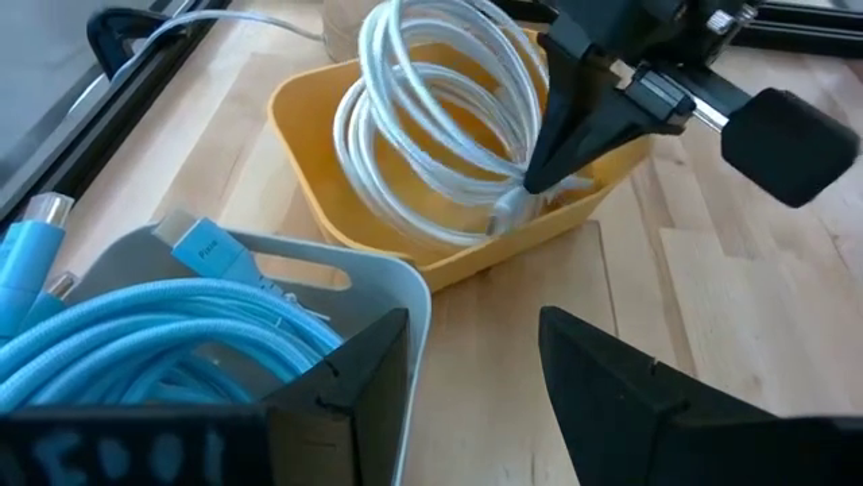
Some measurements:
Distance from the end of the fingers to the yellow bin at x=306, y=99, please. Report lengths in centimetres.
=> ~22.0 centimeters
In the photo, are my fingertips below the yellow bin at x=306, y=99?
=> yes
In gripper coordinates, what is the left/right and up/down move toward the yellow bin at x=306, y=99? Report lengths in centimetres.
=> left 9.2 centimeters and up 4.9 centimeters
